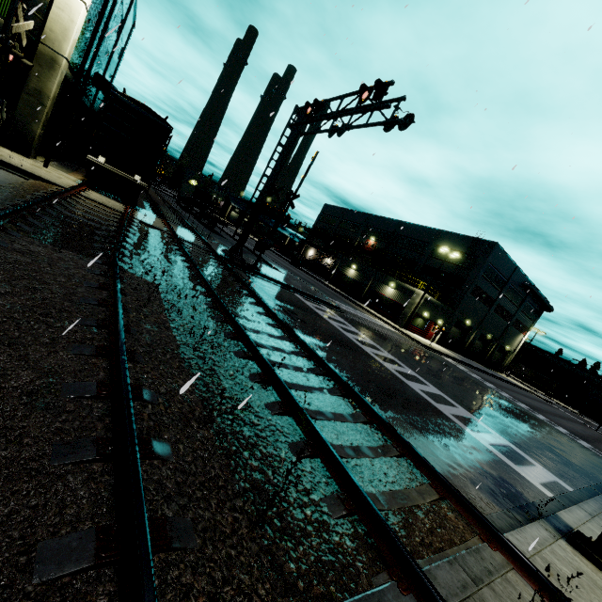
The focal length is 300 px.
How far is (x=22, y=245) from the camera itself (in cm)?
570

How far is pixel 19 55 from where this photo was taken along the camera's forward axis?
33.8ft

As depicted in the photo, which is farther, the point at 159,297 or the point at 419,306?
the point at 419,306

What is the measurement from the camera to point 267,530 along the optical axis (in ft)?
8.96

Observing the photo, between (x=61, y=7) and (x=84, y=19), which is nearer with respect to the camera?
(x=61, y=7)

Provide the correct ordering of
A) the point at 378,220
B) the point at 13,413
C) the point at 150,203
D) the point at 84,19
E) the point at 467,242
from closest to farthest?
the point at 13,413 < the point at 84,19 < the point at 150,203 < the point at 467,242 < the point at 378,220

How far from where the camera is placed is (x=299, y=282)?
24719mm

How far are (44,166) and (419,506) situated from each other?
64.6ft

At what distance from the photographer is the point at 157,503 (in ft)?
7.69

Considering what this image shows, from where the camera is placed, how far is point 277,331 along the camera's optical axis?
859 cm

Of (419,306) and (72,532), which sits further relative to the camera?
(419,306)

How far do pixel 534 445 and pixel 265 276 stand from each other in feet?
49.8

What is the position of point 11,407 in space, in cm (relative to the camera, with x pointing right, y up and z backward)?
(-243, -90, -253)

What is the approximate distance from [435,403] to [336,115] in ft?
40.1

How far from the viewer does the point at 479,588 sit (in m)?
3.12

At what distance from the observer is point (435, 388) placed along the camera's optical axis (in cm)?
1316

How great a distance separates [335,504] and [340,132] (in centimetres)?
1536

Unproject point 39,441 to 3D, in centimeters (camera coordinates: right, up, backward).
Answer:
(-206, -111, -237)

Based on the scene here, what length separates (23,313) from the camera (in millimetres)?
3793

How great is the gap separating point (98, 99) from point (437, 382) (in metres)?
38.5

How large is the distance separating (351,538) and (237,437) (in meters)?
1.60

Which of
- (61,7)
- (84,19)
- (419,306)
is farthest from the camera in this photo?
(419,306)

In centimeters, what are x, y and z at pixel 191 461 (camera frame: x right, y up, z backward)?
(-108, -158, -297)
